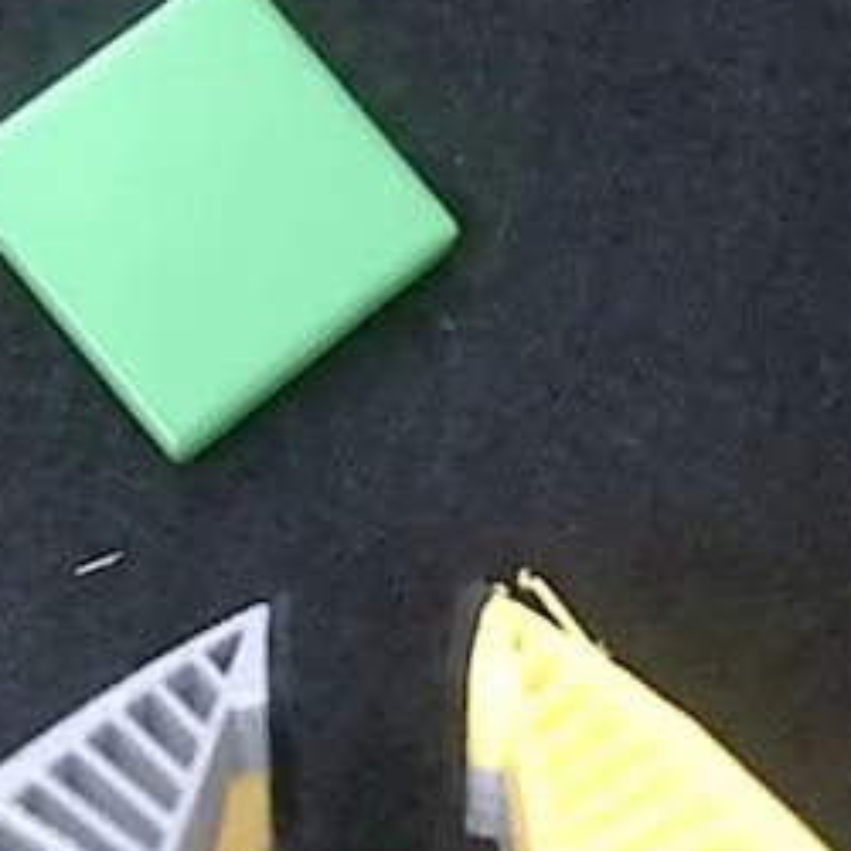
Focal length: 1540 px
Judging by the image, how wide do you think the green square is?
Answer: 34 millimeters.
